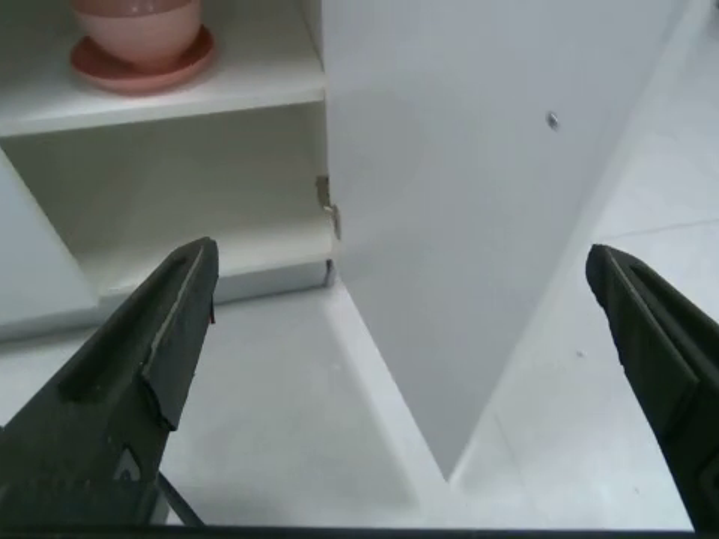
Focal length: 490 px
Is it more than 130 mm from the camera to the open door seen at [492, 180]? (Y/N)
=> Y
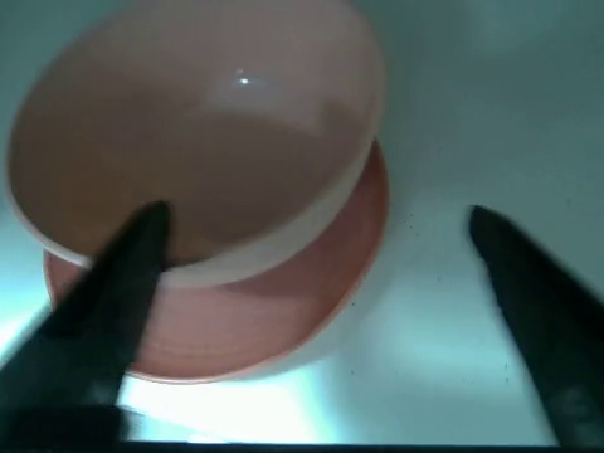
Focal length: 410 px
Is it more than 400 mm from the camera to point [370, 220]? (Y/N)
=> N
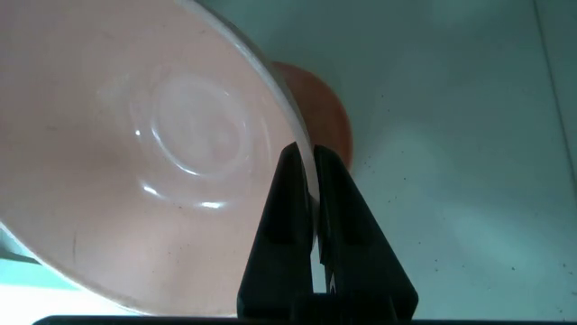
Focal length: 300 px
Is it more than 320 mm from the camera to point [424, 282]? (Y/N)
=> N
